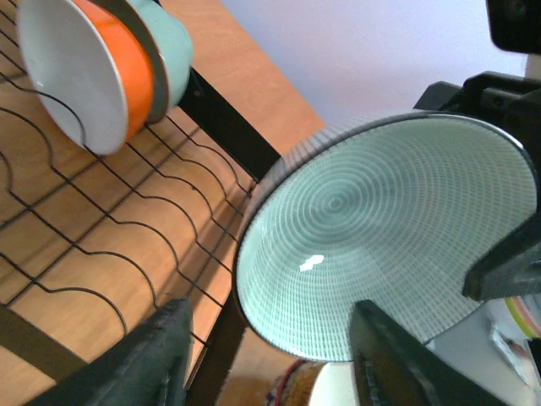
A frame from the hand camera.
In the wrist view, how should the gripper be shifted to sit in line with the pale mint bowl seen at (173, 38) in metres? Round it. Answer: 0.08 meters to the left / 0.07 meters up
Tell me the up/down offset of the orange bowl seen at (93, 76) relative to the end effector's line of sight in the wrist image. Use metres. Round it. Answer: 0.05 meters up
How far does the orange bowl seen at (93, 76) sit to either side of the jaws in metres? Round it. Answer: 0.13 meters to the left
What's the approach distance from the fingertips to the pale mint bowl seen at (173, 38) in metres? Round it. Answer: 0.24 meters
